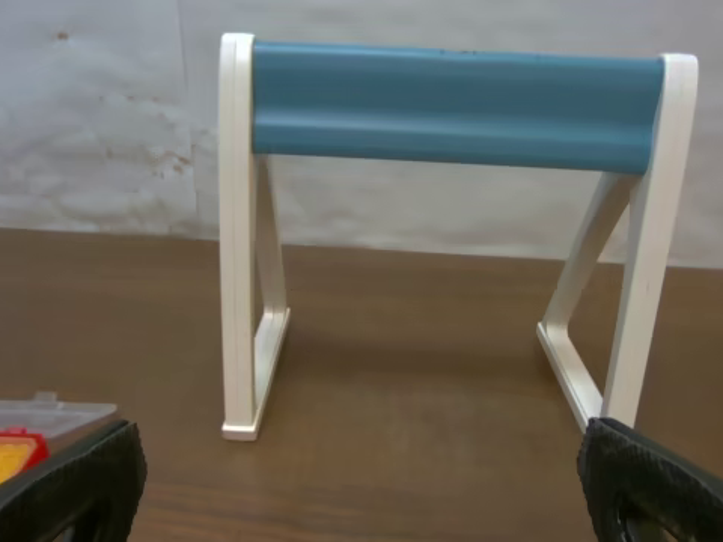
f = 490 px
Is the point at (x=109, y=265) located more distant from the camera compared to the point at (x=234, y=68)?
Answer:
yes
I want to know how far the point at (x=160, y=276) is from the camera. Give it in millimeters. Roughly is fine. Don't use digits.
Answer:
five hundred eighty-eight millimetres
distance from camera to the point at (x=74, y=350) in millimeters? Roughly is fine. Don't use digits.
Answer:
four hundred sixty-four millimetres
